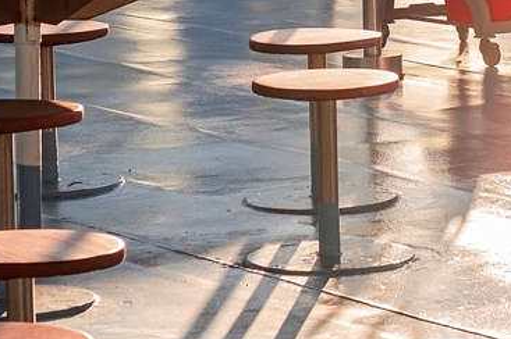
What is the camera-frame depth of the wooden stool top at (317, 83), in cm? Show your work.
Edge pixels: (251, 87), (400, 82)
Physical size across the line of sight ≈ 36.1 cm
Size in the image = √((400 - 251)² + (87 - 82)²) = 149 px
Focal length ≈ 3260 px
Distance = focal length · physical size / size in the image = 3260 · 36.1 / 149 = 789.8 cm
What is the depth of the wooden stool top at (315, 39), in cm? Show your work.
Edge pixels: (249, 40), (380, 40)
Physical size across the line of sight ≈ 35.6 cm
Size in the image = 380 - 249 = 131 px
Distance = focal length · physical size / size in the image = 3260 · 35.6 / 131 = 885.9 cm
